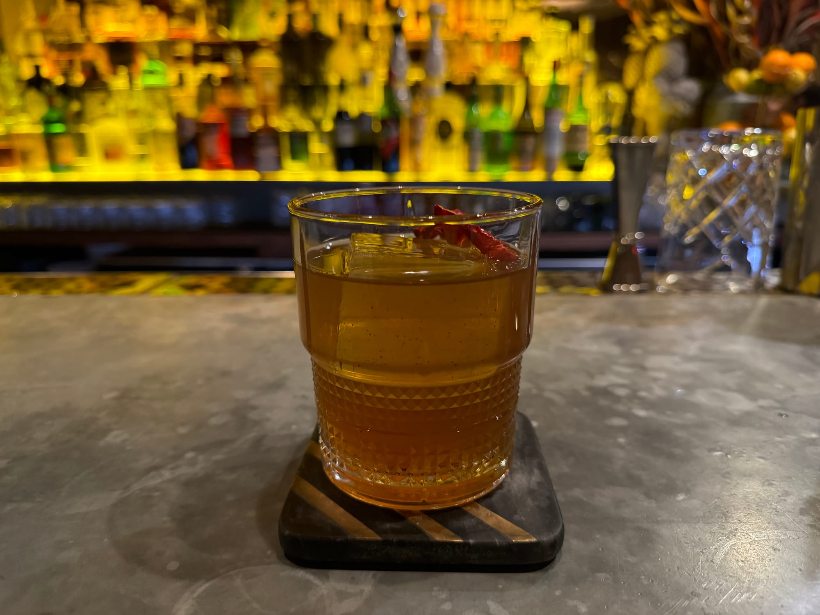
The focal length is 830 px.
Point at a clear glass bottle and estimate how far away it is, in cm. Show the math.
Pixel: (160, 117)
Edge pixels: (152, 58), (165, 170)
Size in pixels = √((165 − 152)² + (170 − 58)²) = 113 px
True size ≈ 29.0 cm
Distance = focal length × true size / size in pixels = 830 × 29.0 / 113 = 213.0 cm
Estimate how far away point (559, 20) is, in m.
2.080
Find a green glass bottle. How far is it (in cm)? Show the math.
Pixel: (552, 125)
Edge pixels: (551, 178), (556, 61)
Size in pixels = √((556 − 551)² + (178 − 61)²) = 117 px
True size ≈ 28.0 cm
Distance = focal length × true size / size in pixels = 830 × 28.0 / 117 = 198.6 cm
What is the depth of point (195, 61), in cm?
217.4
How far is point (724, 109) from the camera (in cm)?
181.5
